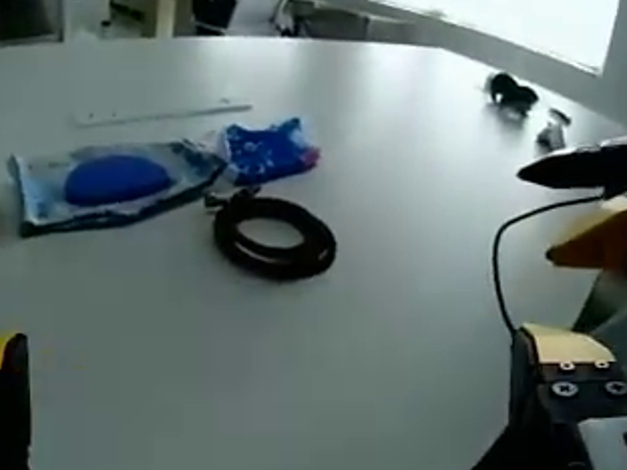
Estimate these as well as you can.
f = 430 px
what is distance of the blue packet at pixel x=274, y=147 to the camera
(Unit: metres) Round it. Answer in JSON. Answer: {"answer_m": 0.52}
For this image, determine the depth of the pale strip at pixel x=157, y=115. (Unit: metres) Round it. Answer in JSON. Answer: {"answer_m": 0.58}
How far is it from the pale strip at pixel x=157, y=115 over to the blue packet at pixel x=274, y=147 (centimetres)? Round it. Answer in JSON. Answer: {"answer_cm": 20}
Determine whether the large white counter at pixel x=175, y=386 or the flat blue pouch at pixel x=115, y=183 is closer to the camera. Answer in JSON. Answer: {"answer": "large white counter"}
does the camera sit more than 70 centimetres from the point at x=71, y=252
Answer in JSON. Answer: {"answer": false}
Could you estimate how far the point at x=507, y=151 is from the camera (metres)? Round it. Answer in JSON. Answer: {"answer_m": 0.75}
